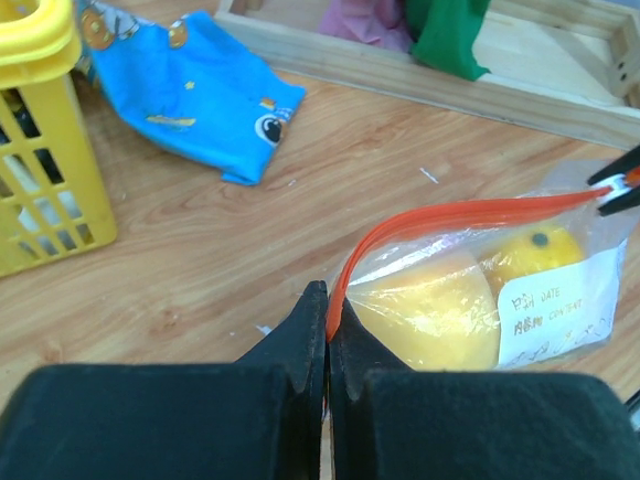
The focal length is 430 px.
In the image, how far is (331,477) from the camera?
0.069 meters

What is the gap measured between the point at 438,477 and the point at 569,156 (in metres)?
0.606

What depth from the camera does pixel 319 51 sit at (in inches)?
19.61

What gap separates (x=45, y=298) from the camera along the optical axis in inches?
14.45

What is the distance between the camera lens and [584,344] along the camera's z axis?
0.201 metres

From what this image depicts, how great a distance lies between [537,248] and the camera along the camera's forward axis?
191 mm

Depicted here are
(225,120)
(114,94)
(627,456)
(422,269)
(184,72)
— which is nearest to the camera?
(627,456)

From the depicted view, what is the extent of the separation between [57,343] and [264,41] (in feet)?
1.235

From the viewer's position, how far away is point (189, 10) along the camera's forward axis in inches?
22.12

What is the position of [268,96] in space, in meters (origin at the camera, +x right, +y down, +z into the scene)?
(-0.059, -0.164, 0.496)

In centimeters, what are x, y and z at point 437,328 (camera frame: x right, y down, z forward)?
(4.6, 3.5, 16.8)

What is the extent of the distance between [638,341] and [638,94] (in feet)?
1.152

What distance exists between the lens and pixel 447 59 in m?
0.446

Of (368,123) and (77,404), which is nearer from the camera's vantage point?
(77,404)

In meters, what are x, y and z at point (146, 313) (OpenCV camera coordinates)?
(-0.150, 0.064, 0.373)

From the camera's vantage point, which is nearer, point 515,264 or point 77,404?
point 77,404

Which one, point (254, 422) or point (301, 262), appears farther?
point (301, 262)

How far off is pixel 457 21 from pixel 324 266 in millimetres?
267

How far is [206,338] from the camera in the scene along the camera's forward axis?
0.371 meters

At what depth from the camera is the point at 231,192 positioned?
1.448 feet

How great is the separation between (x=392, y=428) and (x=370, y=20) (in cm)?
53.5

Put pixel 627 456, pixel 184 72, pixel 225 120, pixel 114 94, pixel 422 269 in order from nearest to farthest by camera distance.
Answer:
pixel 627 456, pixel 422 269, pixel 114 94, pixel 225 120, pixel 184 72

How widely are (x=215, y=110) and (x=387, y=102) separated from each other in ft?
0.689
